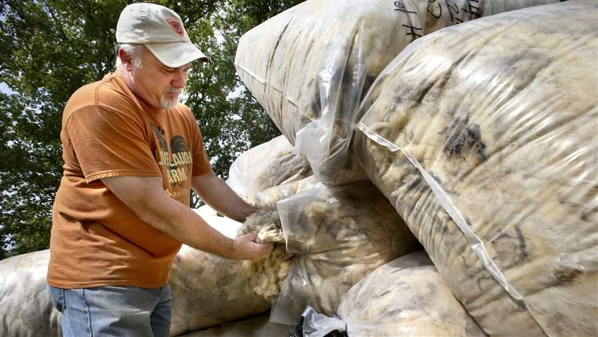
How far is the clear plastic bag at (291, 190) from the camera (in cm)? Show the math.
Opposite edges: (257, 205), (315, 178)
Actual size ≈ 27.8 cm
Size in the image = √((315 − 257)² + (205 − 178)²) = 64 px
Focal length ≈ 410 px
Depth = focal length × actual size / size in the image = 410 × 27.8 / 64 = 178.1 cm
